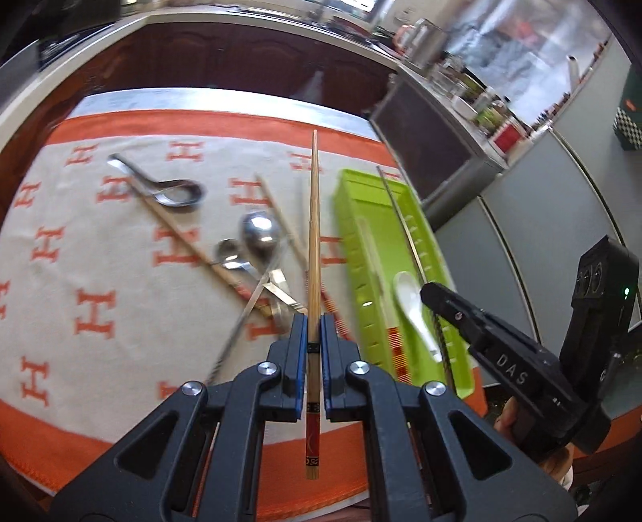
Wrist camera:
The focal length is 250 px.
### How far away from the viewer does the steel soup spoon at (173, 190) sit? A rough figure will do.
Its depth is about 10 inches.

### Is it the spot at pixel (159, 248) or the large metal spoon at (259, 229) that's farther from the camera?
The large metal spoon at (259, 229) lies farther out.

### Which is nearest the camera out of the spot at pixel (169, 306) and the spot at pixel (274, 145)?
The spot at pixel (169, 306) is the nearer one.

